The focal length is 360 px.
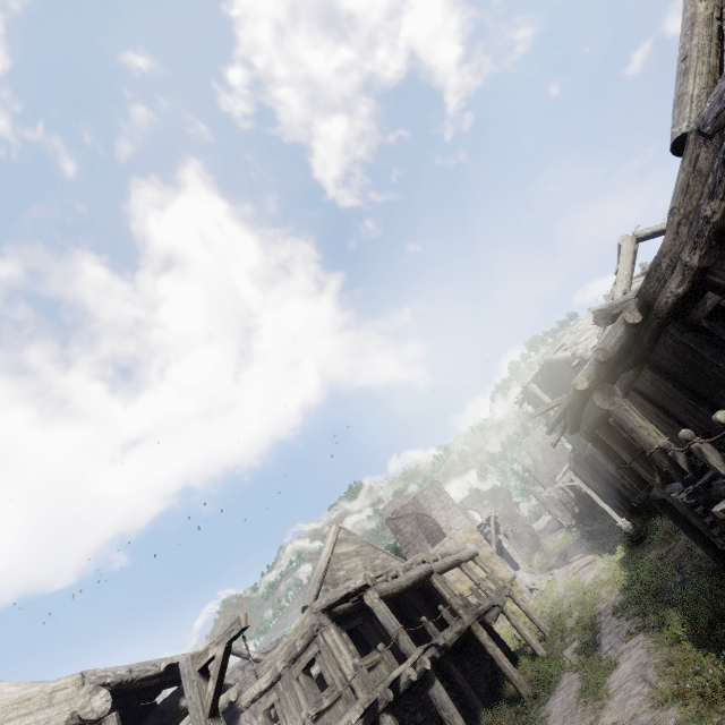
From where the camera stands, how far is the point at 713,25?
4902 millimetres

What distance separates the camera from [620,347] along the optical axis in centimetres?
799

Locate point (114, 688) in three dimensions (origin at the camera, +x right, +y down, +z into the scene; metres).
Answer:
(-4.73, 6.23, 6.93)

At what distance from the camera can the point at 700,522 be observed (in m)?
8.13

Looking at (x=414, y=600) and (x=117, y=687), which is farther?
(x=414, y=600)

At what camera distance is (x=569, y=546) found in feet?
116

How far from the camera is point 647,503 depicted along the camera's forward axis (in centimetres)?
2227

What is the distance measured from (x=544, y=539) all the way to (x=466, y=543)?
2549 centimetres

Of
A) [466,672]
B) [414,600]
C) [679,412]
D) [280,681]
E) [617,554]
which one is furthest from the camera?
[617,554]

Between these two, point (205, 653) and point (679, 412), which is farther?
point (679, 412)

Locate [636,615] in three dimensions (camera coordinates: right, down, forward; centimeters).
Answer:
(804, 744, 1065)

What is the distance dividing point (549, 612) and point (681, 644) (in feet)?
50.7

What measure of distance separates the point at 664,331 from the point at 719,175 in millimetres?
4604

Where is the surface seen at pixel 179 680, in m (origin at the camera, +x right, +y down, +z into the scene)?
(-4.12, 7.16, 8.16)

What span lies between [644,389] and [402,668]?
34.4 ft

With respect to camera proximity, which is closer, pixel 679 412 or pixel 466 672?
pixel 679 412

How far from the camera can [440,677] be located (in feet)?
43.9

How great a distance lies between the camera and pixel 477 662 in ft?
51.7

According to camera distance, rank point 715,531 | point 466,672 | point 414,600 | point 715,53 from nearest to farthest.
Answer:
point 715,53 → point 715,531 → point 466,672 → point 414,600

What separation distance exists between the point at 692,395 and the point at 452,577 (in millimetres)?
25437

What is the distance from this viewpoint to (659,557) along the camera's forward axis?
14.9m

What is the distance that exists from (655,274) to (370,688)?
1086 centimetres

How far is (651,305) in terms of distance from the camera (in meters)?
7.87
